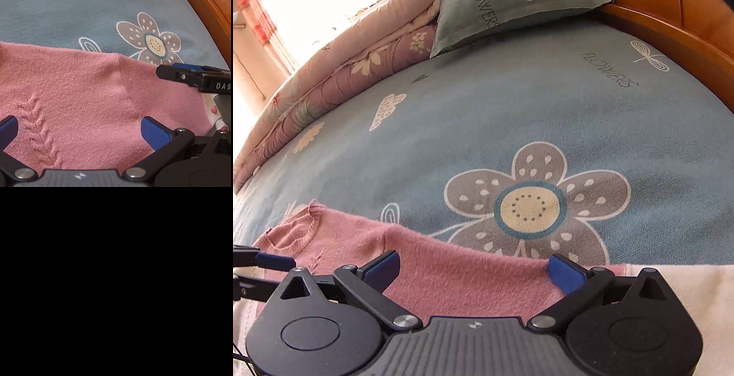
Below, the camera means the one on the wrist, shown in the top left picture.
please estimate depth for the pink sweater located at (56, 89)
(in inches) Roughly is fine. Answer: 7 inches
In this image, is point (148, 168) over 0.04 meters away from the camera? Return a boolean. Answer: true
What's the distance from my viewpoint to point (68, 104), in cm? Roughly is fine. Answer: 19 centimeters
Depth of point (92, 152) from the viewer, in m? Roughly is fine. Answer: 0.18 meters
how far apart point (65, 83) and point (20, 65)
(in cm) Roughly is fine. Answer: 5 centimeters
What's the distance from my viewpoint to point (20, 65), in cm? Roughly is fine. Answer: 17 centimeters
